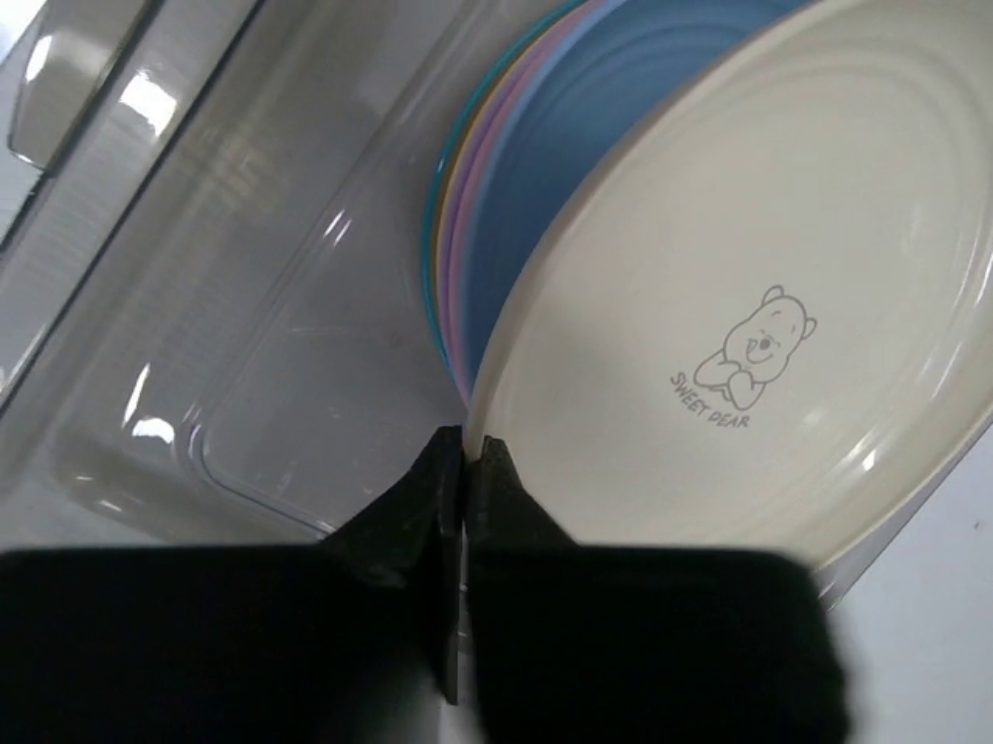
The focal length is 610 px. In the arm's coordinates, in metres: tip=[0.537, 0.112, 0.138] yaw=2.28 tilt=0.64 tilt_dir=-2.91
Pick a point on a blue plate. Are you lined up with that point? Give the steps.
Blue plate: at (640, 47)
Where the gripper would land, going straight down: (392, 332)
Offset right in the picture ~ 0.083 m
Offset up in the picture ~ 0.106 m
Picture right, in the arm's axes = (cos(yaw), sin(yaw)) = (cos(2.28), sin(2.28)) = (-0.651, 0.759)
Picture up, in the arm's axes = (-sin(yaw), cos(yaw)) = (-0.759, -0.651)
Move = offset right * picture right + offset up * picture up = 0.083 * (-0.651, 0.759) + 0.106 * (-0.759, -0.651) = (-0.134, -0.006) m
Target = tip + move = (0.537, 0.112) + (-0.134, -0.006) = (0.403, 0.106) m
Distance to move = sqrt((-0.134)**2 + (-0.006)**2) = 0.134 m
Lined up (within 0.02 m)? 0.134 >= 0.02, so no
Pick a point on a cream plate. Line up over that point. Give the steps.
Cream plate: at (739, 355)
Where the gripper would land, going straight down: (392, 332)
Offset right in the picture ~ 0.085 m
Offset up in the picture ~ 0.014 m (measured parallel to the ground, though from here the point appears below the landing spot)
Picture right, in the arm's axes = (cos(yaw), sin(yaw)) = (cos(2.28), sin(2.28)) = (-0.651, 0.759)
Picture up, in the arm's axes = (-sin(yaw), cos(yaw)) = (-0.759, -0.651)
Move = offset right * picture right + offset up * picture up = 0.085 * (-0.651, 0.759) + 0.014 * (-0.759, -0.651) = (-0.066, 0.055) m
Target = tip + move = (0.537, 0.112) + (-0.066, 0.055) = (0.471, 0.167) m
Distance to move = sqrt((-0.066)**2 + 0.055**2) = 0.086 m
Lined up already (within 0.02 m)? 0.086 >= 0.02, so no
